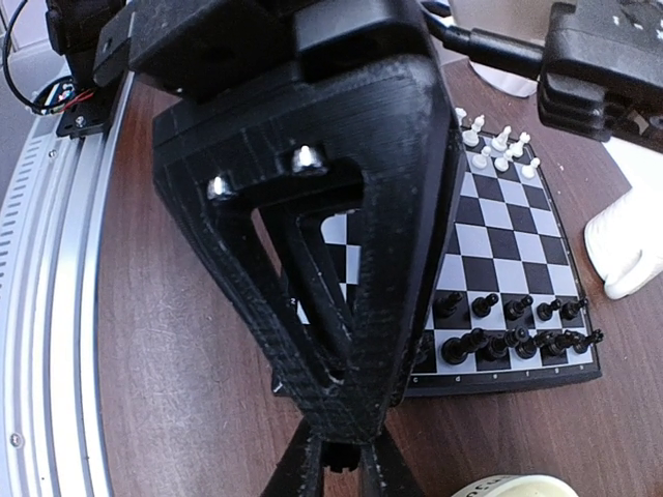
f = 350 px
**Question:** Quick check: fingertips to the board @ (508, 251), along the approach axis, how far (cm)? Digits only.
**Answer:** 19.7

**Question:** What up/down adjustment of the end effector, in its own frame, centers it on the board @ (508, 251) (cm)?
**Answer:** 3.1 down

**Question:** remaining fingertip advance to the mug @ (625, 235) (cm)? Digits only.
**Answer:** 19.0

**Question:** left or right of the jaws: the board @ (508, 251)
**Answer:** right

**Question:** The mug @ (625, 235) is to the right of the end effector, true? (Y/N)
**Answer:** Y

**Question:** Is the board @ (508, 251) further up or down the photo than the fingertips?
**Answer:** up

